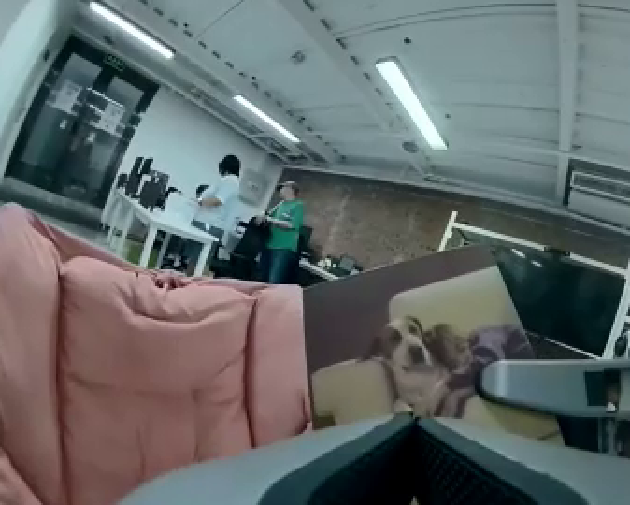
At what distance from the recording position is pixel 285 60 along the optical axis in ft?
11.317

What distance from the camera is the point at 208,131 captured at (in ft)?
18.142

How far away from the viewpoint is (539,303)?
2.179m

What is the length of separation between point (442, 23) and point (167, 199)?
3080 millimetres

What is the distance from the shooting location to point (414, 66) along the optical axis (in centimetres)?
249.3

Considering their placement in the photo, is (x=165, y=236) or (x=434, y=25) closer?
(x=434, y=25)

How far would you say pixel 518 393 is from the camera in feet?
0.387

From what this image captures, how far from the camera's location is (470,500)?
2.20 inches

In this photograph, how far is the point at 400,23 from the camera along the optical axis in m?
2.078

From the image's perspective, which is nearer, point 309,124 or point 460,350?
point 460,350

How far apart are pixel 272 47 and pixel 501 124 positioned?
286.3 centimetres

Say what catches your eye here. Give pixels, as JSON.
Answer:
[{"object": "pink backrest", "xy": [118, 365]}]

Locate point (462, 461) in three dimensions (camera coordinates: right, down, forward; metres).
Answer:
(0.039, 0.062, 0.062)

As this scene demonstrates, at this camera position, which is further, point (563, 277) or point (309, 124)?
point (309, 124)

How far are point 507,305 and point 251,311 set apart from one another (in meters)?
0.574

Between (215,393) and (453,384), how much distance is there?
515 mm

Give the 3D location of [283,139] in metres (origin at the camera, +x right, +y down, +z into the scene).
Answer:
(-0.645, -2.068, 5.335)

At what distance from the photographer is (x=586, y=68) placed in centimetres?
131.6
